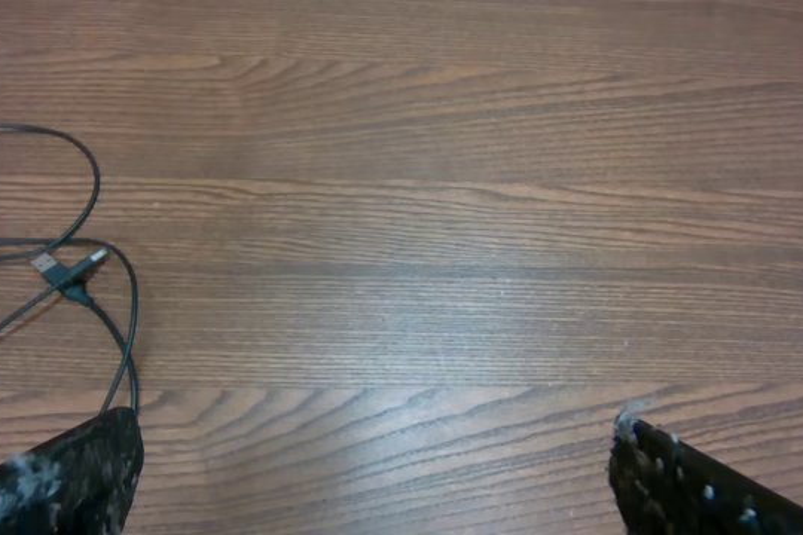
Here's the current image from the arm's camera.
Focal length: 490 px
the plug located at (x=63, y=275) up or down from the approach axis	down
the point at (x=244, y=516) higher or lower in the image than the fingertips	lower
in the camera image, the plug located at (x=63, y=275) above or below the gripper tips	above
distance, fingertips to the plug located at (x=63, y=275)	32.7 centimeters
